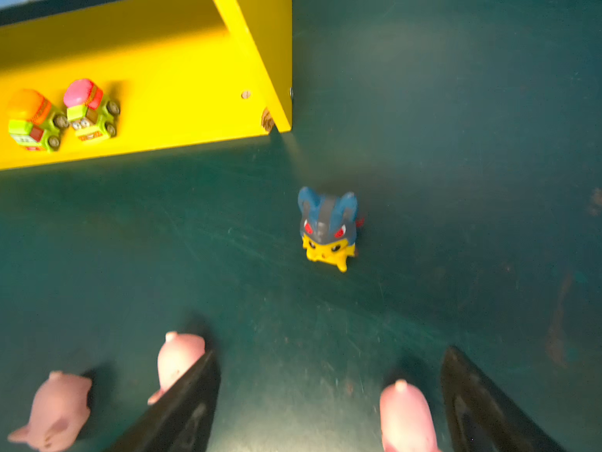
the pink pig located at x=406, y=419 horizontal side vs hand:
Right
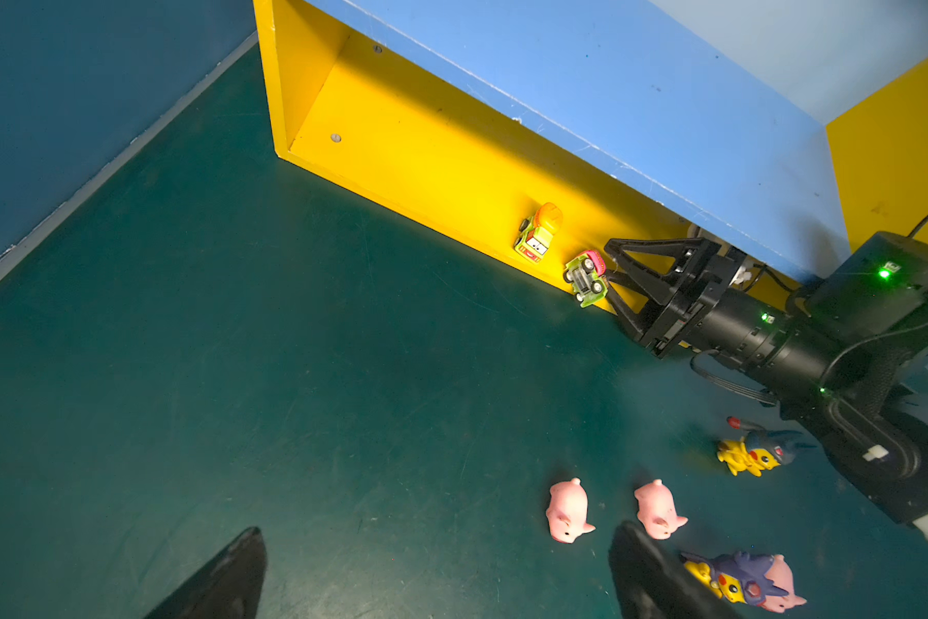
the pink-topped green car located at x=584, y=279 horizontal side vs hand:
Right
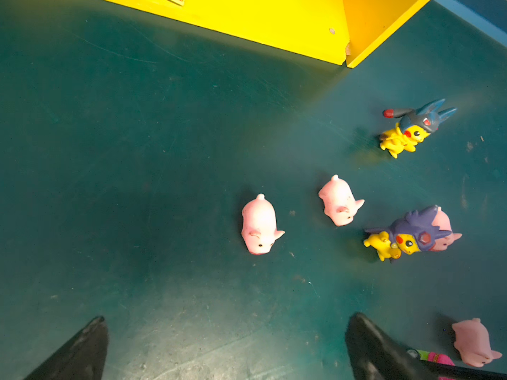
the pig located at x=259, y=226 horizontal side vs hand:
Right
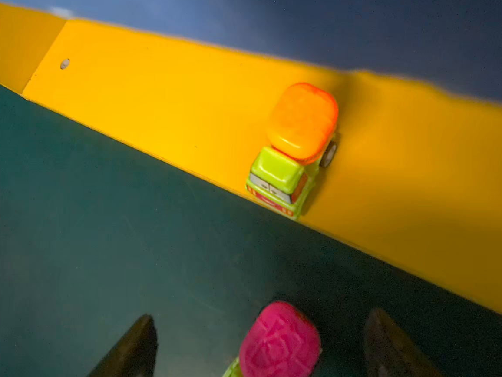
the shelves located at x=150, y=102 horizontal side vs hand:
Left
